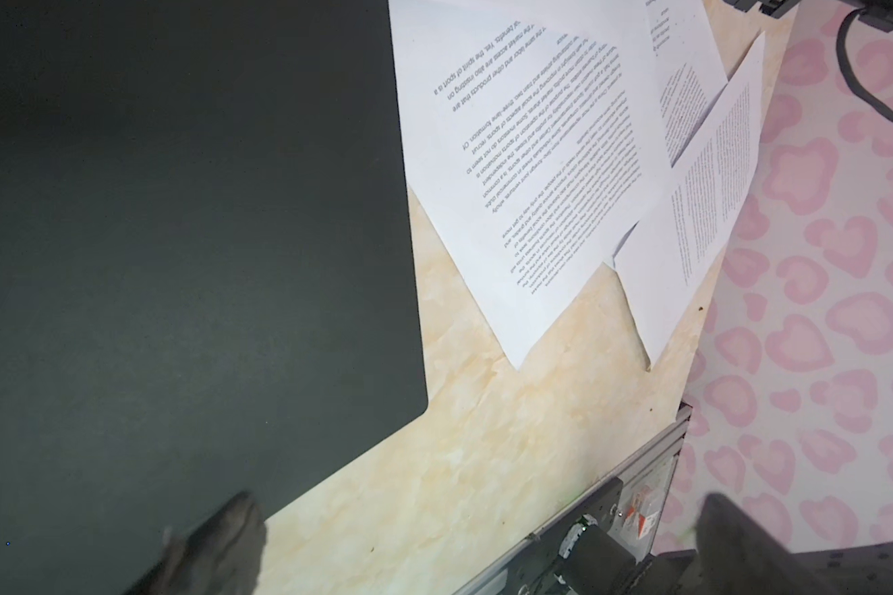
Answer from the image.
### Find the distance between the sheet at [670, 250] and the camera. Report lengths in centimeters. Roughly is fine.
47

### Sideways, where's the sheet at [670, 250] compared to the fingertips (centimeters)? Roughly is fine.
21 to the right

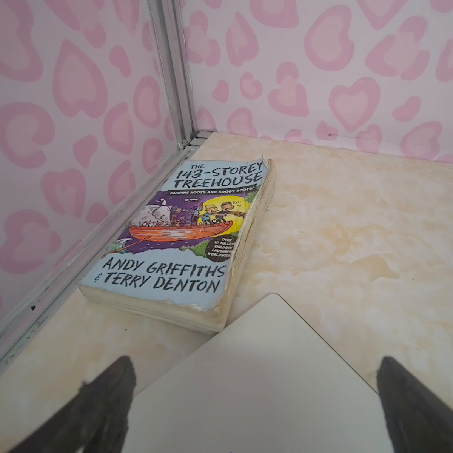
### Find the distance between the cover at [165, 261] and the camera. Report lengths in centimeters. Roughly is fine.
22

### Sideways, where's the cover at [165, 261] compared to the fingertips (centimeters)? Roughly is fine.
7 to the left

